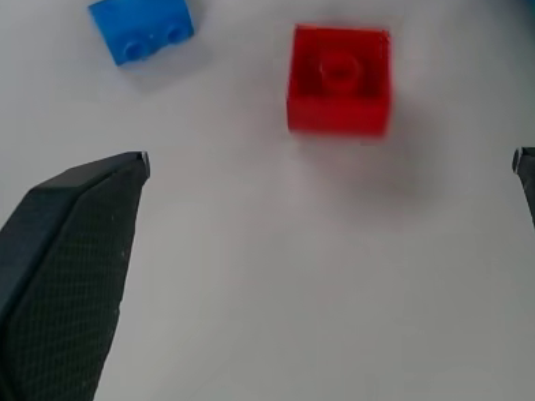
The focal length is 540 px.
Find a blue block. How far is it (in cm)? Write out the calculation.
Position in the image: (145, 18)
Edge pixels: (104, 37), (184, 3)
Size in the image = sqrt((184 - 104)**2 + (37 - 3)**2) = 87 px
Physical size ~ 3.0 cm
Distance from the camera = focal length * physical size / size in the image = 540 * 3.0 / 87 = 18.6 cm
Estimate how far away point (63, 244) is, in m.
0.068
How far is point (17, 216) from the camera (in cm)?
7.0
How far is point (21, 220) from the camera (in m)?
0.069
